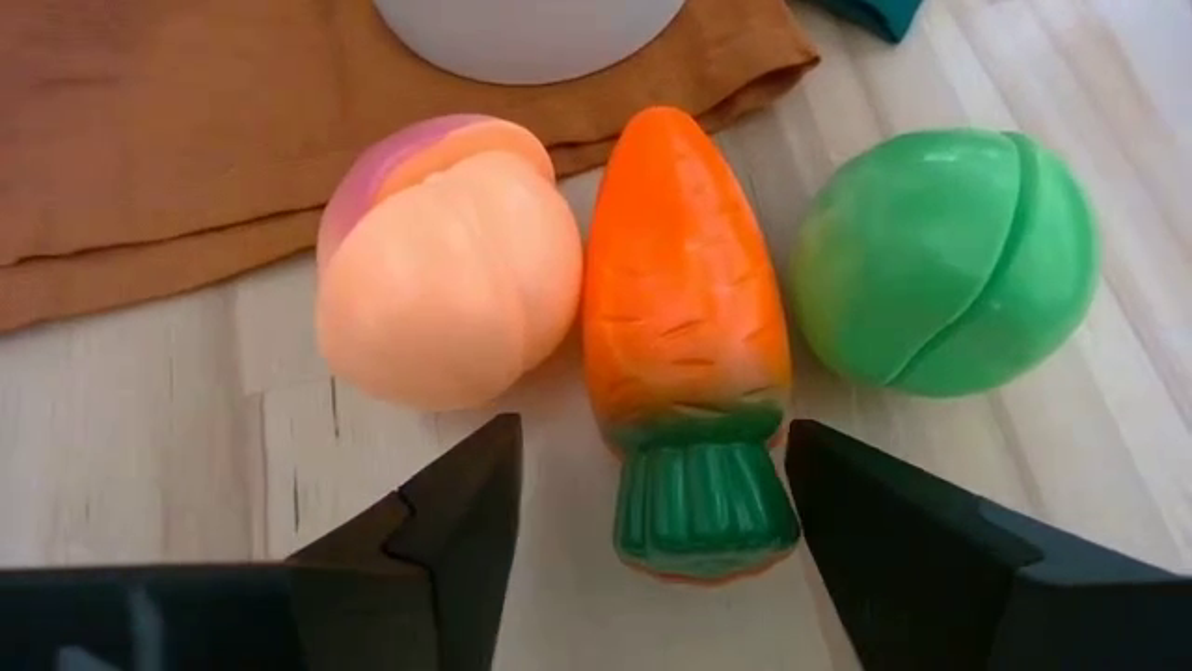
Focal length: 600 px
[request] To list the toy peach at (449, 232) ahead of the green round toy fruit at (941, 278) when naming things across the image from one edge to the other, which edge, right or left, do you begin at?
[reply] left
[request] If a crop mistakenly cut the green round toy fruit at (941, 278) out of the photo, which half was kept, right or left?
[reply] left
[request] If a laser dot intended for the toy carrot at (684, 325) fell on the toy peach at (449, 232), would the dot be off to the left or right of where it should be?
[reply] left
